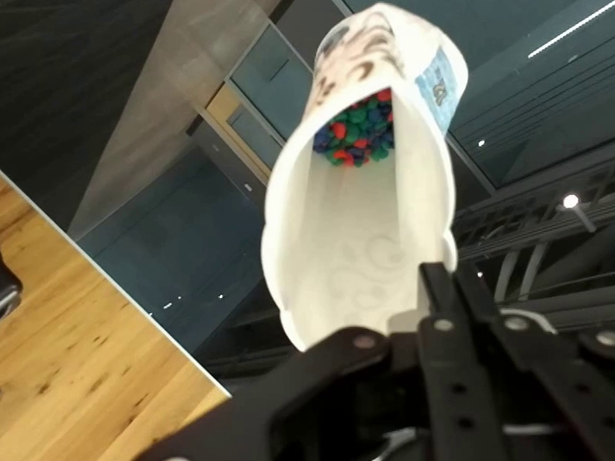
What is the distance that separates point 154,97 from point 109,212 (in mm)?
1887

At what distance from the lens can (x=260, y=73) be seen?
15.172 ft

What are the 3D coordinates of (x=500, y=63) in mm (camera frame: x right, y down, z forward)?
(1217, -1057, 3498)

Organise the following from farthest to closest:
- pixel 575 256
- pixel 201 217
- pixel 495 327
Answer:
pixel 201 217
pixel 575 256
pixel 495 327

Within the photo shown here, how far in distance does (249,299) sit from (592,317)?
142.59 inches

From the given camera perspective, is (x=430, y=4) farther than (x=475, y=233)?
No

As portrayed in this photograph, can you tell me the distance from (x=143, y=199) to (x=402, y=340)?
5470 mm

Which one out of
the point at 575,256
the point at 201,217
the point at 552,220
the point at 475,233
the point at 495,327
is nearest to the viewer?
the point at 495,327

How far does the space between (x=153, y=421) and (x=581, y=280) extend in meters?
2.26

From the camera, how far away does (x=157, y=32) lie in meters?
2.96

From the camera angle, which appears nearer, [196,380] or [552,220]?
[196,380]

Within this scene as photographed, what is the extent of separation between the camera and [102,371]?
159.9 cm

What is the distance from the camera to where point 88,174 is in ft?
13.54

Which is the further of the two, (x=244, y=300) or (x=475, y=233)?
(x=244, y=300)

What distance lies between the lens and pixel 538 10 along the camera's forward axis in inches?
123.60

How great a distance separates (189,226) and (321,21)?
7.924ft

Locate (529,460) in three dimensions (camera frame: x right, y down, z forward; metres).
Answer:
(0.035, 0.036, 0.087)

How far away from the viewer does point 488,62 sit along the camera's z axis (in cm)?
354.2

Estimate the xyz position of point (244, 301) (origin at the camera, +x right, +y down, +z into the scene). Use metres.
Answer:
(-0.603, 0.692, 5.620)

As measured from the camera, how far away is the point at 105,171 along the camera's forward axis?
4.36 meters

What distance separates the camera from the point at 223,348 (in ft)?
17.70

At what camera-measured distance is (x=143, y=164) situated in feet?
16.51

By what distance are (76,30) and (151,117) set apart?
71.26 inches
